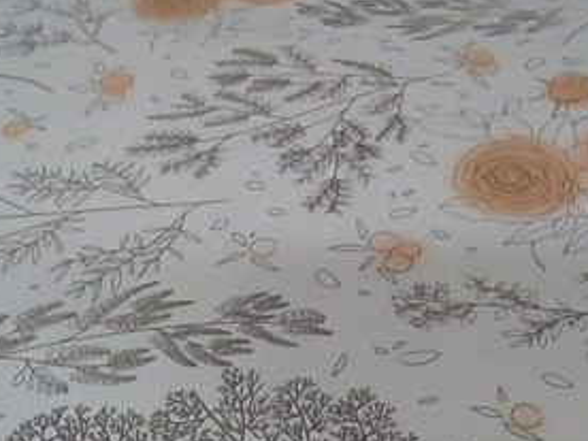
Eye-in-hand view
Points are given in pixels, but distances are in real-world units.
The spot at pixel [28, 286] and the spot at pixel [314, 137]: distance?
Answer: Approx. 108 millimeters.
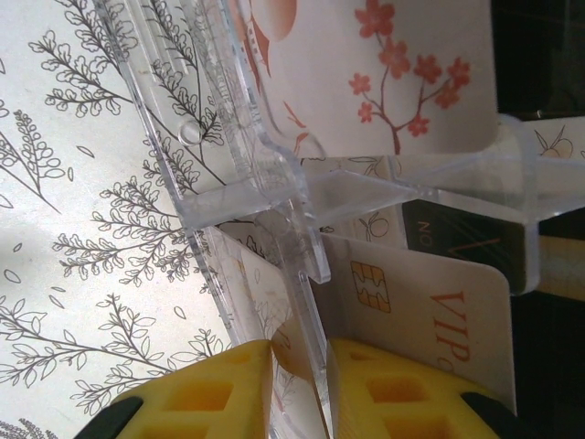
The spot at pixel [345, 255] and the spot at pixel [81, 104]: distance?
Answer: Approx. 82 millimeters.
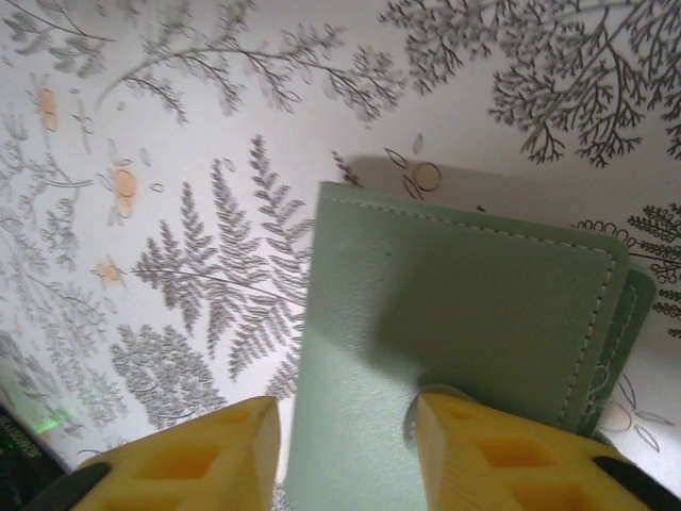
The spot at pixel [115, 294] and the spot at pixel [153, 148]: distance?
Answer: Approx. 74 millimeters.
